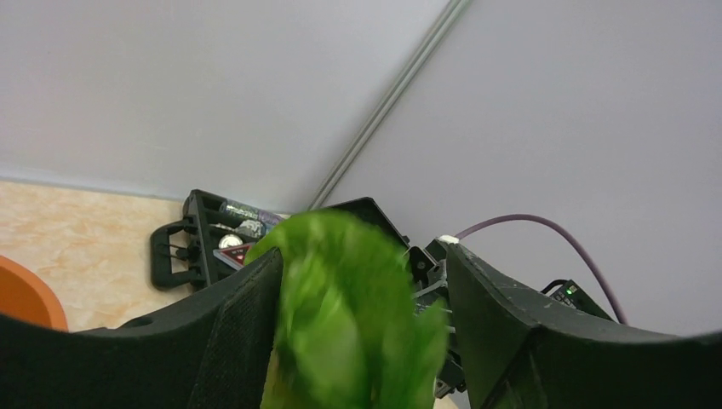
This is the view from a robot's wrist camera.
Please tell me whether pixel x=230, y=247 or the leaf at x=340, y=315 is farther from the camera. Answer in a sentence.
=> When pixel x=230, y=247 and the leaf at x=340, y=315 are compared by camera distance, the farther is pixel x=230, y=247.
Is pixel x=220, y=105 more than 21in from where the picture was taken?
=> yes
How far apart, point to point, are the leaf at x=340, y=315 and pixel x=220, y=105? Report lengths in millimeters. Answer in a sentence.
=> The actual distance between the leaf at x=340, y=315 and pixel x=220, y=105 is close to 650mm.
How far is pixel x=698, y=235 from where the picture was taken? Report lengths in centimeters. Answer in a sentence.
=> Measured from the camera, pixel x=698, y=235 is 60.2cm away.
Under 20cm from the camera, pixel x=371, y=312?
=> yes
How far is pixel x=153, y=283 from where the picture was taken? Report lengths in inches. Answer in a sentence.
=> In camera coordinates, pixel x=153, y=283 has a depth of 20.2in.
